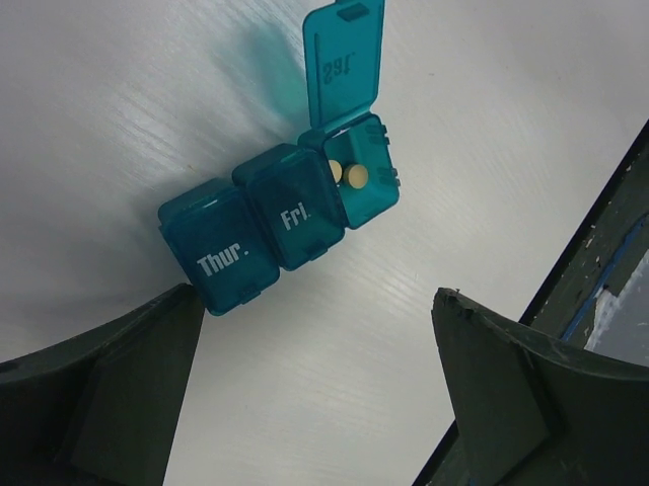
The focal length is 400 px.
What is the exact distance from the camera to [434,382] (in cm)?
26.0

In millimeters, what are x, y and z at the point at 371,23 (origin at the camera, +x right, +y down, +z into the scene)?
(13, -63, 113)

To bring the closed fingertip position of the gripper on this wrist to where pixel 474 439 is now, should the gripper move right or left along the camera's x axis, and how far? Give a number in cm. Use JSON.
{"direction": "right", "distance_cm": 4.4}

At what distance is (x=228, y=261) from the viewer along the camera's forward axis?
0.433ft

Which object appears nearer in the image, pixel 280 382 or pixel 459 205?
pixel 280 382

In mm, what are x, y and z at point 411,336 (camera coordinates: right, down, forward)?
(50, 53, 232)

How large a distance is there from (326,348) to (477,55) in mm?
159

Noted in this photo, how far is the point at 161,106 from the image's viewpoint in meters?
0.126

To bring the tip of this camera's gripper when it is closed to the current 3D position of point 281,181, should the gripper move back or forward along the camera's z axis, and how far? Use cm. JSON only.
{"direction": "back", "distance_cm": 1.8}

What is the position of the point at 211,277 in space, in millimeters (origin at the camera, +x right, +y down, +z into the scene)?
(-37, 11, 130)

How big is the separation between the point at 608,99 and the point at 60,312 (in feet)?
1.063

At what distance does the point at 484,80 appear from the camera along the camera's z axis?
19.5 cm

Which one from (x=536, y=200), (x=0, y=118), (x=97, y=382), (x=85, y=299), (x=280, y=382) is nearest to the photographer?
(x=97, y=382)

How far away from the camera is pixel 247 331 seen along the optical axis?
0.562 ft

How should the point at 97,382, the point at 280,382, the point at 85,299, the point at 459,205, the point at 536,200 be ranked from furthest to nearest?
the point at 536,200
the point at 459,205
the point at 280,382
the point at 85,299
the point at 97,382

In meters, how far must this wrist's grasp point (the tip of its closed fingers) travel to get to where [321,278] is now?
0.034

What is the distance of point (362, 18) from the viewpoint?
0.363 ft

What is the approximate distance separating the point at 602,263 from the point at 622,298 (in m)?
0.075

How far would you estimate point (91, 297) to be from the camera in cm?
13.4

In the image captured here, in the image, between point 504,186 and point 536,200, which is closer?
point 504,186

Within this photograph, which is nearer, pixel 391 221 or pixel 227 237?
pixel 227 237

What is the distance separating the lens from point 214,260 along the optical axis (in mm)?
129

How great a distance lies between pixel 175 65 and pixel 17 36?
0.040m

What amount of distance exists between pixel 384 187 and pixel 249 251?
0.189ft

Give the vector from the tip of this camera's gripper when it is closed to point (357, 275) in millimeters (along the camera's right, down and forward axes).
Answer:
(19, -3, 44)

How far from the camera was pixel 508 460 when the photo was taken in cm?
8.9

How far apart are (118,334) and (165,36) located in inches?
3.49
